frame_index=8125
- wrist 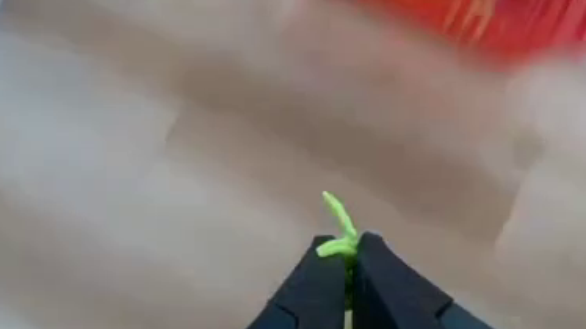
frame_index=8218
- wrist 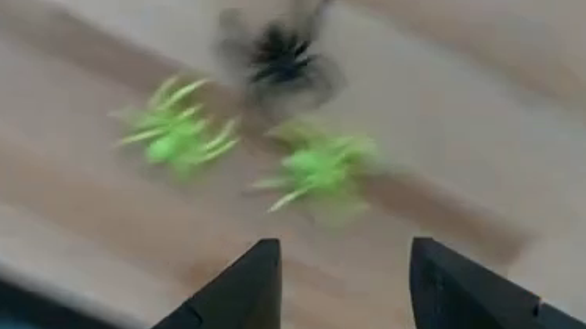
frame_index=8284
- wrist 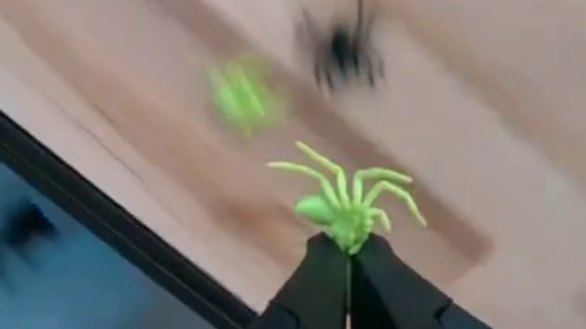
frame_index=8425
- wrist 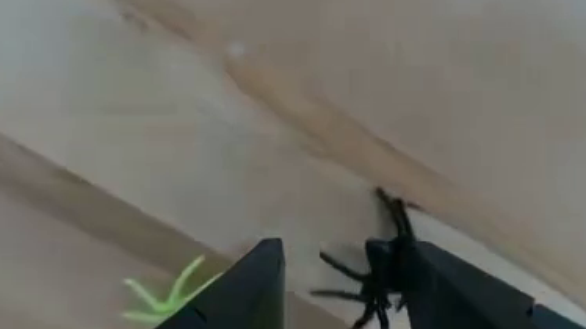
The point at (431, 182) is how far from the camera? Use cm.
roughly 10.3 cm
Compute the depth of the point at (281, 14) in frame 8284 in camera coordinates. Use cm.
roughly 17.9 cm
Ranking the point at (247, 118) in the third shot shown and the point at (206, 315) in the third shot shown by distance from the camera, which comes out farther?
the point at (206, 315) in the third shot shown
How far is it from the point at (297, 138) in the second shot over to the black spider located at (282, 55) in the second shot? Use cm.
roughly 2.4 cm
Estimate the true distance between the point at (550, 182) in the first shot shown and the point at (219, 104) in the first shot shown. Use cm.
roughly 16.9 cm
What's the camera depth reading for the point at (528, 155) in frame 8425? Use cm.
roughly 9.8 cm
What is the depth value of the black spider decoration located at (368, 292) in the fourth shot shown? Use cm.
roughly 11.7 cm
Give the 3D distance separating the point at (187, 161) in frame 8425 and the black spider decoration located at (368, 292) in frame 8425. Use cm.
roughly 5.1 cm
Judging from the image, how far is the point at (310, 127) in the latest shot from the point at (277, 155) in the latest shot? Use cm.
roughly 0.9 cm
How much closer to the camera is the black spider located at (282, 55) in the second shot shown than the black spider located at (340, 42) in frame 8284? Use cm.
3.9 cm
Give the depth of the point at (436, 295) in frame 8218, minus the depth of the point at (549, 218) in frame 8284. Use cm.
-9.5 cm
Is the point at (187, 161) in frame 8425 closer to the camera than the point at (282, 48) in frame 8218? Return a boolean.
true
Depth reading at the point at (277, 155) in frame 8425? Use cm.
roughly 10.2 cm
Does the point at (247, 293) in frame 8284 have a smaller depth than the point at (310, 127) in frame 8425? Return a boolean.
false
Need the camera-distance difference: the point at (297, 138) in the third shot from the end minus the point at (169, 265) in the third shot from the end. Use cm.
roughly -2.3 cm
